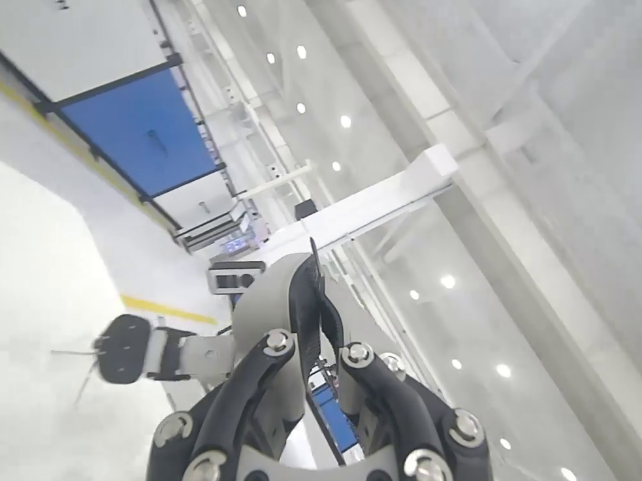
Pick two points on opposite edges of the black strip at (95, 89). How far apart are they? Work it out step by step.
Physical span ≈ 99.8 cm
Edges: (40, 110), (181, 57)
Apparent span = √((181 - 40)² + (110 - 57)²) = 151 px
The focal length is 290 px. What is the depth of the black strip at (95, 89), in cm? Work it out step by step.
Distance from the camera = focal length · physical span / apparent span = 290 · 99.8 / 151 = 191.7 cm
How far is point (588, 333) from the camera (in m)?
2.733
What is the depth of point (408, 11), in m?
2.980
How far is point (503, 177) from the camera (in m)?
2.973
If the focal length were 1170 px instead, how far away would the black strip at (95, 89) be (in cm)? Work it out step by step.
Distance from the camera = focal length · physical span / apparent span = 1170 · 99.8 / 151 = 773.3 cm
